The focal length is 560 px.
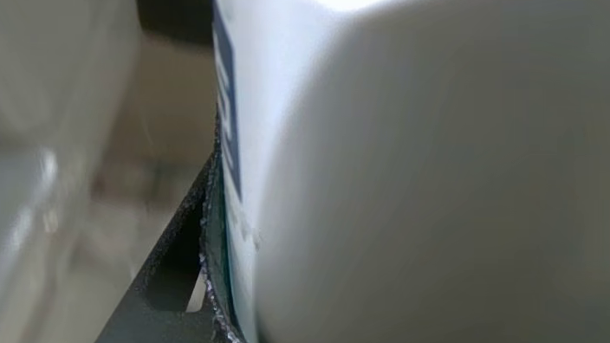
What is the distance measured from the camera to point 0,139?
0.274 m

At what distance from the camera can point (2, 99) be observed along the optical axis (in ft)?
0.825

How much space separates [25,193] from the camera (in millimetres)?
274

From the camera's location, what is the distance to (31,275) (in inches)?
11.00

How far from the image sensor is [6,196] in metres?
0.270

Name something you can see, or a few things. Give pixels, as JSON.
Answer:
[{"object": "white bottle wall", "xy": [490, 196]}]
